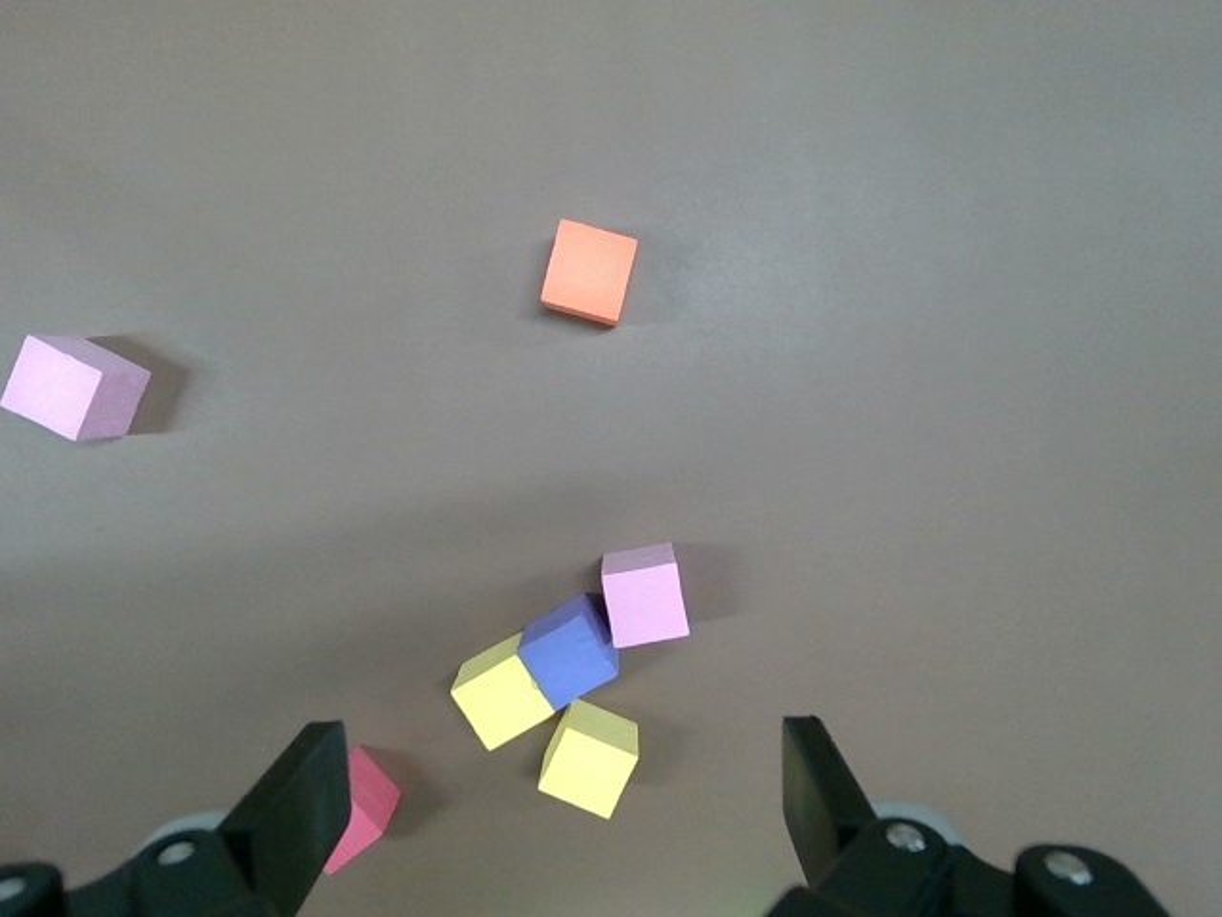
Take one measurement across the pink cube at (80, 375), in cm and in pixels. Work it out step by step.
Actual span: about 8.0 cm
Edge pixels: (56, 433), (94, 343)
Span in the image = sqrt((94 - 56)^2 + (433 - 343)^2) = 98 px
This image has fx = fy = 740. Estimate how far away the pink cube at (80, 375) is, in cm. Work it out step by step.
Depth = focal length * actual span / span in the image = 740 * 8.0 / 98 = 60.4 cm
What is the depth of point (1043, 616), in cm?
63.6
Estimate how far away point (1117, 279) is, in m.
0.60
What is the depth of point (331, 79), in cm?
58.5
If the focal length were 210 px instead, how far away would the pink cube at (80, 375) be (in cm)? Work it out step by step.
Depth = focal length * actual span / span in the image = 210 * 8.0 / 98 = 17.1 cm
